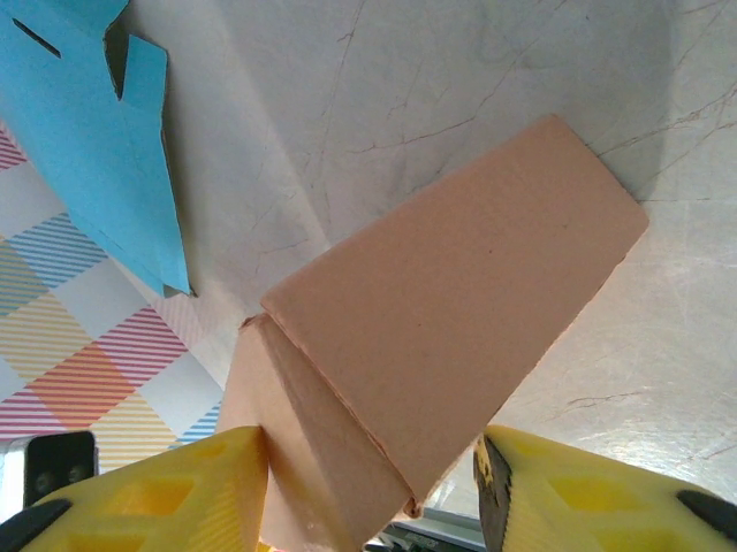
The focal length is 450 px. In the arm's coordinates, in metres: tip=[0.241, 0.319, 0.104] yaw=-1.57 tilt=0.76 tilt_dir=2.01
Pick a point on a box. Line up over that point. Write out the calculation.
Box: pixel (449, 334)
Where the gripper would land: (370, 448)
Offset right in the image ≈ 0.005 m
Offset up in the image ≈ 0.023 m
Image right, in the arm's axes = (cos(yaw), sin(yaw)) = (cos(-1.57), sin(-1.57)) = (0.001, -1.000)
Image up, in the arm's axes = (-sin(yaw), cos(yaw)) = (1.000, 0.001)
Move = offset right × image right + offset up × image up = 0.005 × (0.001, -1.000) + 0.023 × (1.000, 0.001) = (0.023, -0.005) m
New position = tip + move = (0.241, 0.319) + (0.023, -0.005) = (0.264, 0.314) m
Length of the move = √(0.023² + (-0.005)²) = 0.024 m
Lined up before moving (within 0.02 m)? 0.024 ≥ 0.02, so no
